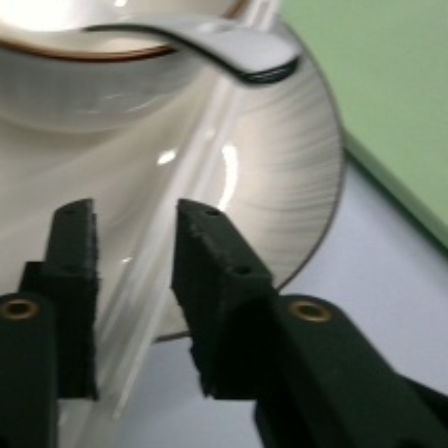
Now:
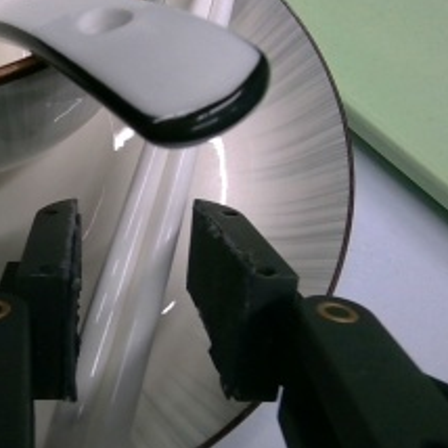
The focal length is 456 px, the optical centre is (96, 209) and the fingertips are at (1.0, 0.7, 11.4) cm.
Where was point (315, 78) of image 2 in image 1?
[321, 104]
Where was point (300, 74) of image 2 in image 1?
[310, 101]
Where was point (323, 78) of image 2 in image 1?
[327, 104]
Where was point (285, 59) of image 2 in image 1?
[300, 91]
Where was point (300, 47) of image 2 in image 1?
[312, 82]
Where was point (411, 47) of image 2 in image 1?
[398, 97]
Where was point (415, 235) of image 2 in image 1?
[388, 230]
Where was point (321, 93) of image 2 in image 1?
[324, 114]
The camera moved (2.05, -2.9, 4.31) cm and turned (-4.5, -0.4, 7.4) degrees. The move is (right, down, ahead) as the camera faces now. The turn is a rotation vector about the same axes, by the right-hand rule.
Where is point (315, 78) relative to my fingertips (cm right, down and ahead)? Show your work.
Same point in image 1: (321, 104)
Lens distortion: small
With the camera's turn undone = (321, 104) rotated by (4.5, 0.4, -7.4) degrees = (312, 36)
Disparity in y = 36 - 78 = -42 px
Pixels from centre = 36 - 209 = -173 px
Depth = (focal length · move down - pixels from centre · move ahead) / disparity = (456 · (-2.9) - (-173) · 4.31) / (-42) = (-1322.4 - (-745.63)) / (-42) = -576.77 / (-42) = 13.7 cm
Right of the camera = (x - centre x) · depth / focal length = (315 - 96) · 13.7 / 456 = 6.6 cm
Down from the camera = (y - centre y) · depth / focal length = (78 - 209) · 13.7 / 456 = -3.9 cm
Offset = (right, down, depth) - fingertips = (6.6, -3.9, 13.7) - (1.0, 0.7, 11.4) = (5.6, -4.6, 2.3) cm
Would closing now pinch that exact spot? no
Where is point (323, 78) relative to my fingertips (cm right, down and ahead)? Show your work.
Same point in image 1: (327, 104)
Lens distortion: small
With the camera's turn undone = (327, 104) rotated by (4.5, 0.4, -7.4) degrees = (318, 35)
Disparity in y = 35 - 78 = -43 px
Pixels from centre = 35 - 209 = -174 px
Depth = (focal length · move down - pixels from centre · move ahead) / disparity = (456 · (-2.9) - (-174) · 4.31) / (-43) = (-1322.4 - (-749.94)) / (-43) = -572.46 / (-43) = 13.3 cm
Right of the camera = (x - centre x) · depth / focal length = (323 - 96) · 13.3 / 456 = 6.6 cm
Down from the camera = (y - centre y) · depth / focal length = (78 - 209) · 13.3 / 456 = -3.8 cm
Offset = (right, down, depth) - fingertips = (6.6, -3.8, 13.3) - (1.0, 0.7, 11.4) = (5.6, -4.5, 1.9) cm
Would closing now pinch that exact spot? no
